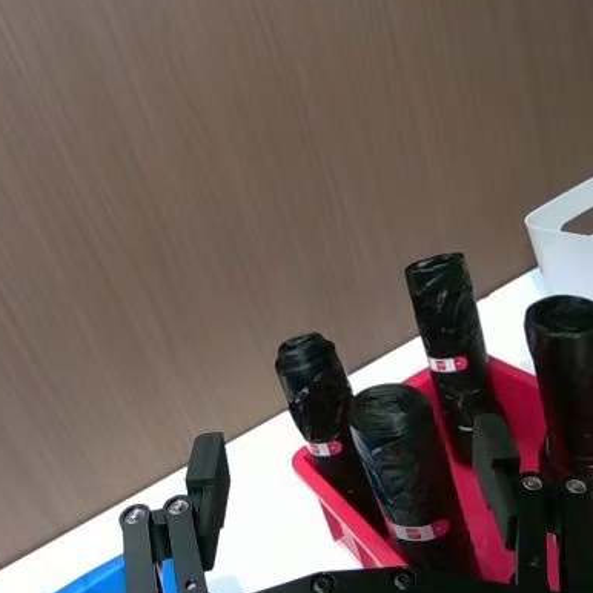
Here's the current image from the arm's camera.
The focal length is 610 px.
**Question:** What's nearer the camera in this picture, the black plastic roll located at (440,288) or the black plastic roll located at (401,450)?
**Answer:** The black plastic roll located at (401,450).

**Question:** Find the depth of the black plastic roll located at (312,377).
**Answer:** Approximately 382 mm.

